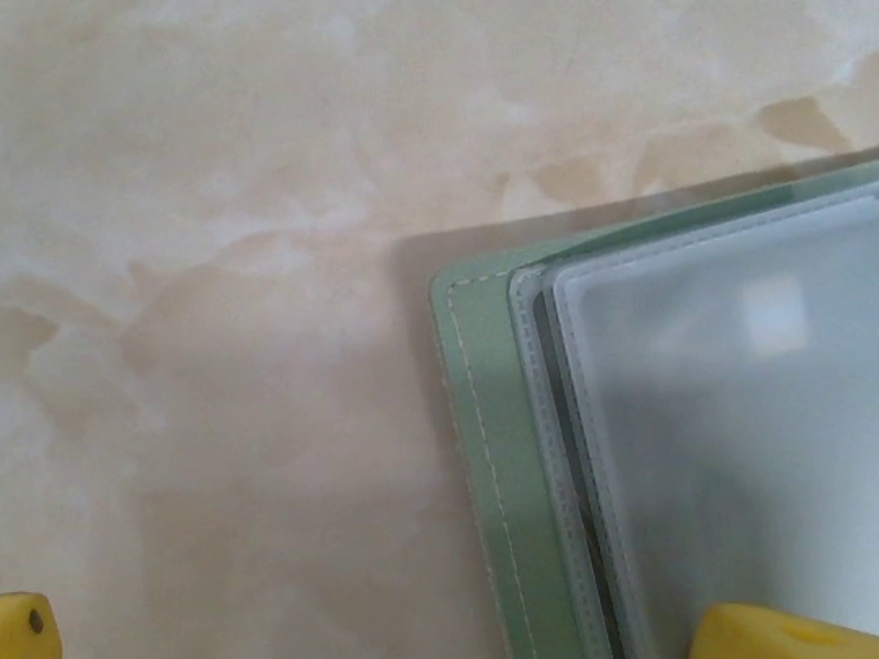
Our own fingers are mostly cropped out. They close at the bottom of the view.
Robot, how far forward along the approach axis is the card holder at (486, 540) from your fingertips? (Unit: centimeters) 1.5 centimeters.
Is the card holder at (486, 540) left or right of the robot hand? Right.
